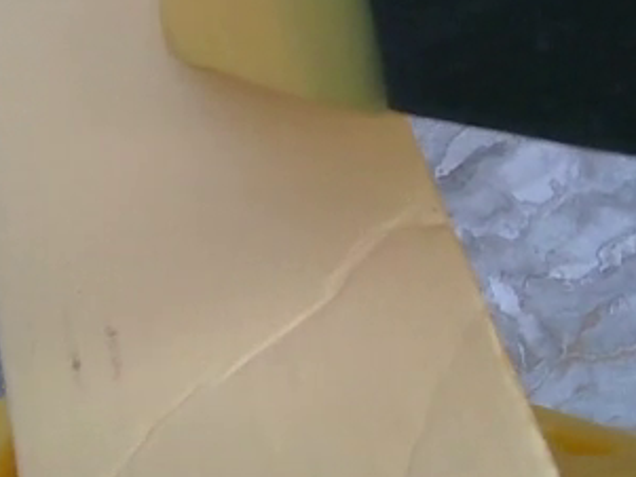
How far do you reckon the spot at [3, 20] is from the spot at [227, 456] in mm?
43 millimeters
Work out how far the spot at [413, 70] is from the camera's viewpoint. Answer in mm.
44 millimeters
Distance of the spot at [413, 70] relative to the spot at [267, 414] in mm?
31 millimeters
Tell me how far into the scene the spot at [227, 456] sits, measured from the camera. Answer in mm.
64 millimeters
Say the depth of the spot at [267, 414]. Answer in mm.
64 millimeters
